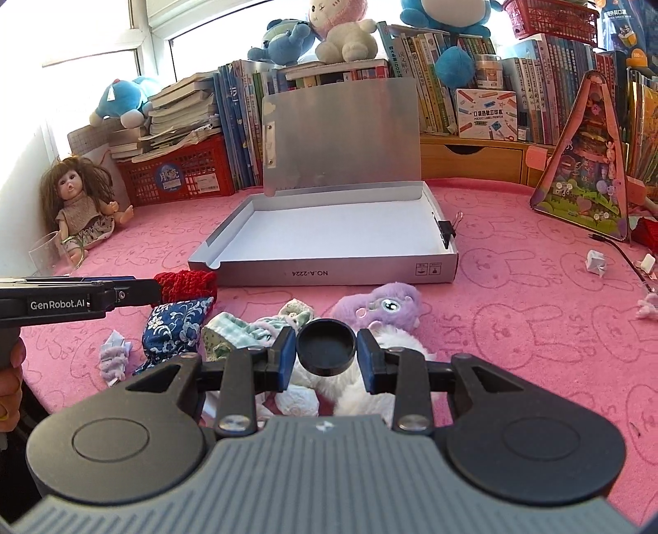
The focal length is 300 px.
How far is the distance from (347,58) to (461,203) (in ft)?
1.170

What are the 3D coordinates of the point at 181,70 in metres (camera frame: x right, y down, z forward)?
(-0.472, -0.626, 0.778)

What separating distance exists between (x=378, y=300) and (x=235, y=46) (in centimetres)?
86.0

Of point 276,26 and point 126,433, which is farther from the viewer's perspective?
point 276,26

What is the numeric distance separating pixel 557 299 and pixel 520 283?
1.89 inches

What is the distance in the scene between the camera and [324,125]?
55.2 cm

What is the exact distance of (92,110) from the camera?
1.926ft

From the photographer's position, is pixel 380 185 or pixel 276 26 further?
pixel 276 26

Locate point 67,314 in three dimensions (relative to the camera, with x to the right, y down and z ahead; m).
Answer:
(-0.136, 0.028, 0.117)

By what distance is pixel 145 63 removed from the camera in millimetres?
722

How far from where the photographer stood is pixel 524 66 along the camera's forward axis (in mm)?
386

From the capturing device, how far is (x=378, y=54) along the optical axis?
528 millimetres

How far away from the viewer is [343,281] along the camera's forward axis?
316 millimetres

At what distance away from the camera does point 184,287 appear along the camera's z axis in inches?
11.17

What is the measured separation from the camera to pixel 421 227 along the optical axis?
39.6 centimetres

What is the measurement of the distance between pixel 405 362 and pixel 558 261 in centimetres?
33.8

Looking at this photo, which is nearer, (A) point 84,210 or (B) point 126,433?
(B) point 126,433
